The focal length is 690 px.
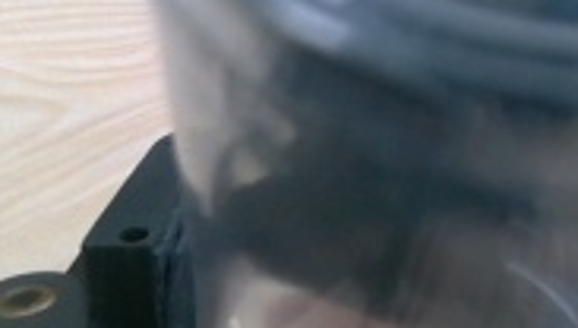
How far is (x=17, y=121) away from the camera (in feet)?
1.125

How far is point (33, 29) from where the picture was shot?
1.290 feet

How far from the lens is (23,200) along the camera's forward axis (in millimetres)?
320

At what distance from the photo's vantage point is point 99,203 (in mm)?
361

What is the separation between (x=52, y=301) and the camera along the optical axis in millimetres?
74

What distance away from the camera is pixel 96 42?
0.442 m

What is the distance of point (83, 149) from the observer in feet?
1.223

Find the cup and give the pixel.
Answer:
[554,67]
